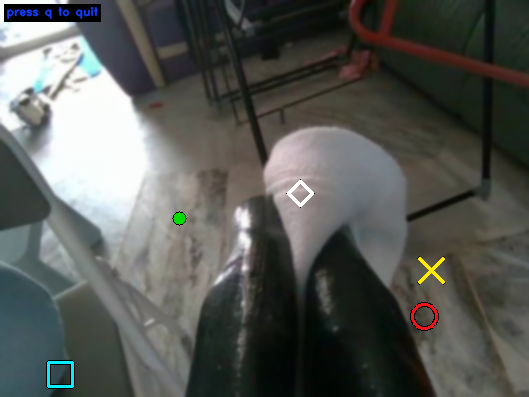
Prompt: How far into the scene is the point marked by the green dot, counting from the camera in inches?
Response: 43 inches.

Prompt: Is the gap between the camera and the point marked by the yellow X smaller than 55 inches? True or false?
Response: True.

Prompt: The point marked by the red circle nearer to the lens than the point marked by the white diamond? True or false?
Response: False.

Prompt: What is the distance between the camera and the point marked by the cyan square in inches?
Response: 16 inches.

